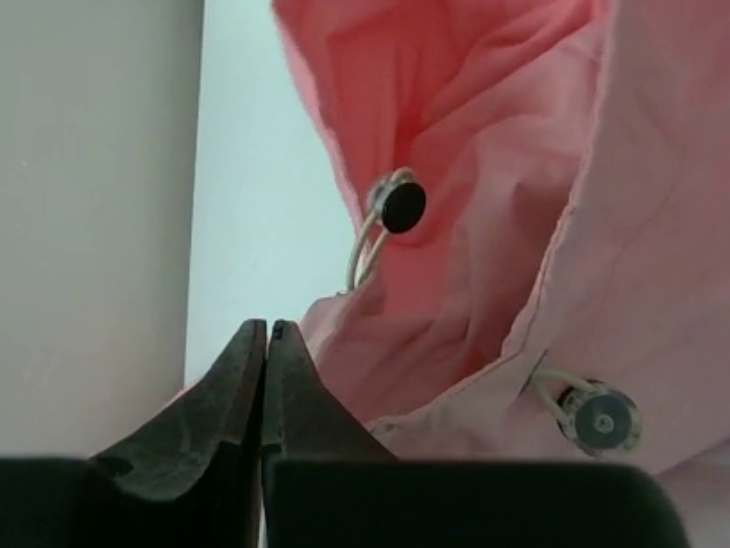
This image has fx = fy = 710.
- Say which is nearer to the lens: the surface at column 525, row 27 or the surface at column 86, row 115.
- the surface at column 525, row 27
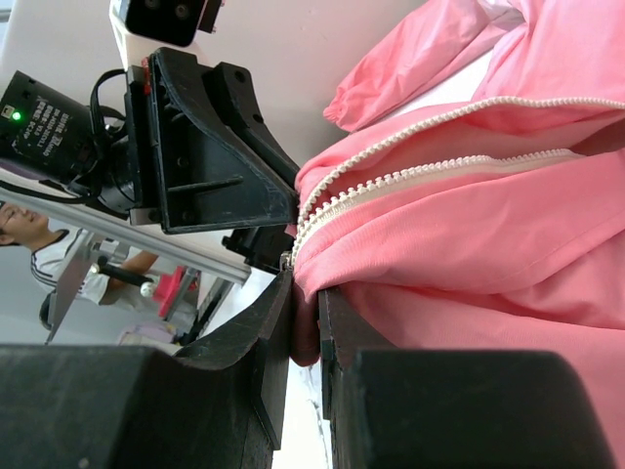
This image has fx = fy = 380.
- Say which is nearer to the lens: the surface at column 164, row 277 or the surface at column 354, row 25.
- the surface at column 354, row 25
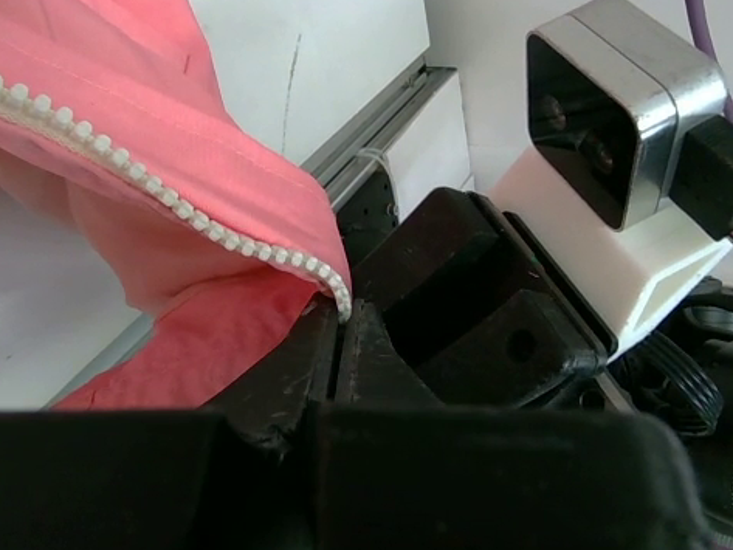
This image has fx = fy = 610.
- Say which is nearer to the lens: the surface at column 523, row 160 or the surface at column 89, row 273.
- the surface at column 523, row 160
